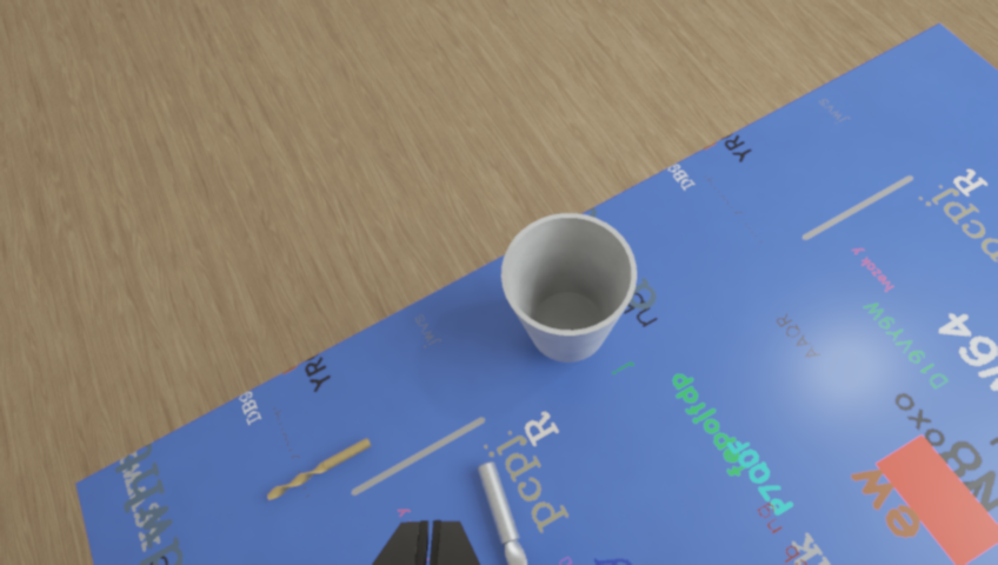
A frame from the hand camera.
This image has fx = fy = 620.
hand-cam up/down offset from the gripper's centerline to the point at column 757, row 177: 71 mm up
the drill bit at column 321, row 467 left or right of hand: Left
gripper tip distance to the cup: 314 mm
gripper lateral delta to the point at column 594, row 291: 103 mm right
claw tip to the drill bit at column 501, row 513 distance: 258 mm
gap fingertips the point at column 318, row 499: 303 mm
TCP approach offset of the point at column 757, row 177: 353 mm
